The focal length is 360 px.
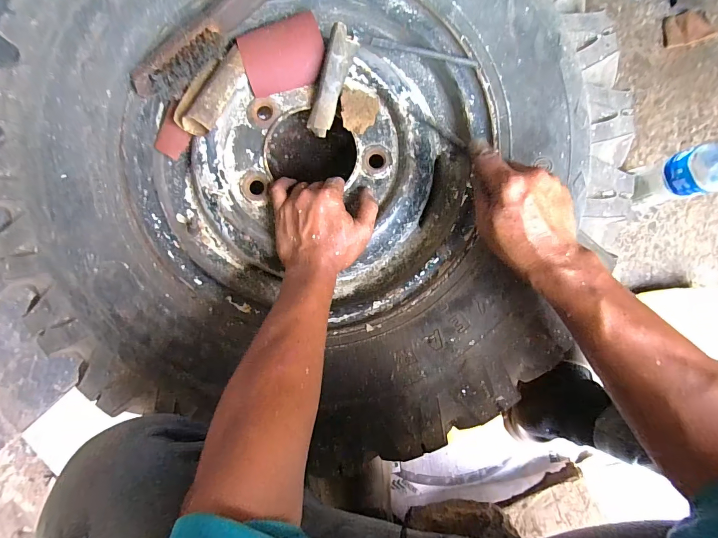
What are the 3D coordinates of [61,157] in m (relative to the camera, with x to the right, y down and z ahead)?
(-0.326, -0.123, 0.390)

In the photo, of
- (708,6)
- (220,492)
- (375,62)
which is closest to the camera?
(220,492)

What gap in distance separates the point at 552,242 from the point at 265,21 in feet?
1.429

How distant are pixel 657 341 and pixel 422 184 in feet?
0.926

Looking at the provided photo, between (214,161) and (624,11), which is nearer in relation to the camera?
(214,161)

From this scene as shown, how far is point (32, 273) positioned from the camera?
40.0cm

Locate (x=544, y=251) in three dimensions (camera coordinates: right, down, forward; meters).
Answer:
(0.165, -0.015, 0.318)

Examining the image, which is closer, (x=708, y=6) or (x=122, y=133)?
(x=122, y=133)

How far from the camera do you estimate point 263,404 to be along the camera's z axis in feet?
0.820

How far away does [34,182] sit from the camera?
0.384 m

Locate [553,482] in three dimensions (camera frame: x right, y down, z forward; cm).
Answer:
(30.0, 33.1, 55.2)

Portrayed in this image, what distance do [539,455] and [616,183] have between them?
45.1cm

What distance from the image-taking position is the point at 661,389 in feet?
0.888

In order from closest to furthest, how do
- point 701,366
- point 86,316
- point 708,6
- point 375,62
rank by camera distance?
point 701,366
point 86,316
point 375,62
point 708,6

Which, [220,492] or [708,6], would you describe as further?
[708,6]

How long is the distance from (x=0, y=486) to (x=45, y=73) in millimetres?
659

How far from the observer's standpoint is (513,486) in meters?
0.574

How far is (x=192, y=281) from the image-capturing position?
1.401 feet

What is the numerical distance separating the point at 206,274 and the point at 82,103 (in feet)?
0.748

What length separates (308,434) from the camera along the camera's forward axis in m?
0.281

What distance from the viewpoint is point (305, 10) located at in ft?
1.488

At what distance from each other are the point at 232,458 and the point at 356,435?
0.209 metres

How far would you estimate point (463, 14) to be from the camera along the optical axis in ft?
1.355
